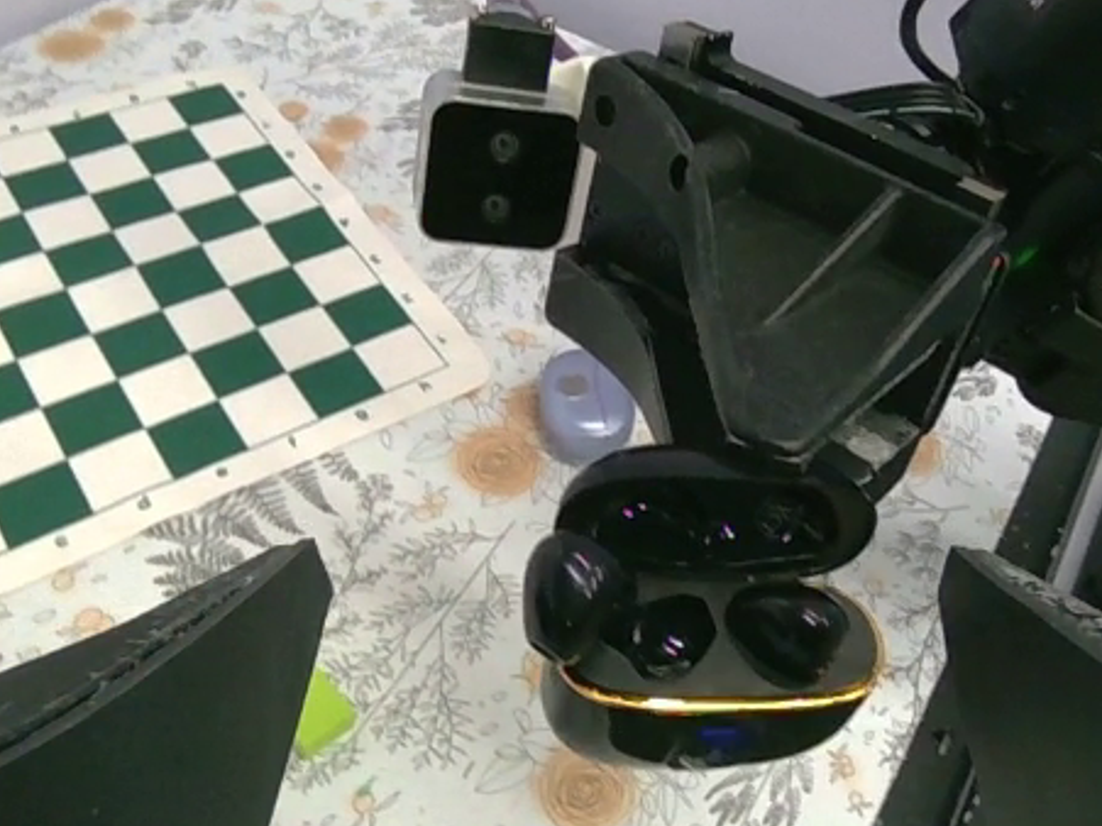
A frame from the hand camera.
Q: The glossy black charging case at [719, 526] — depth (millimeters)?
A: The glossy black charging case at [719, 526] lies at roughly 163 millimeters from the camera.
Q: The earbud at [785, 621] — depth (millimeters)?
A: The earbud at [785, 621] lies at roughly 160 millimeters from the camera.
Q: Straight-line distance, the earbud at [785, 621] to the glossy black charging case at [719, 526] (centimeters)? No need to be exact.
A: A straight line from the earbud at [785, 621] to the glossy black charging case at [719, 526] would be 2 centimeters long.
